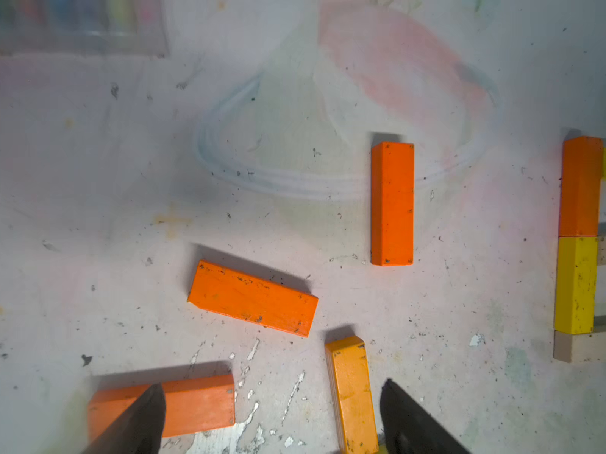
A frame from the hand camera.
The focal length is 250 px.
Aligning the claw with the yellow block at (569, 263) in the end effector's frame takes 29 cm to the right and 4 cm down.
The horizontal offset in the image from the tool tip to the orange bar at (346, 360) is 6 cm to the right.
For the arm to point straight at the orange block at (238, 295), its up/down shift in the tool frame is 2 cm down.
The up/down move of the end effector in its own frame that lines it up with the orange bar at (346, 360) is 8 cm down.
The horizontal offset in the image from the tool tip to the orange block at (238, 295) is 2 cm to the left.
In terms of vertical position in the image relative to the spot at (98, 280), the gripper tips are further down.
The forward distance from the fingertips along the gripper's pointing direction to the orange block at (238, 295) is 8 cm.
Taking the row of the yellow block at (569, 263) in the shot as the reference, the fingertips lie below it.
